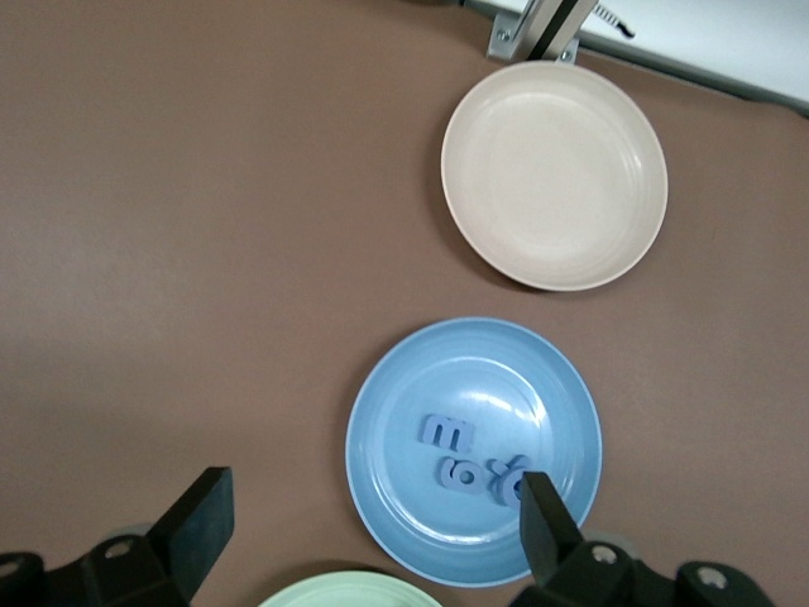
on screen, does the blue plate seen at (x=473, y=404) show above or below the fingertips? Above
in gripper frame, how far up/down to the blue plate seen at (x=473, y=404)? Down 3.3 cm
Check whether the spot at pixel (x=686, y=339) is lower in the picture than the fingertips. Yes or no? No
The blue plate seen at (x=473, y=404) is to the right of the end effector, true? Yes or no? Yes
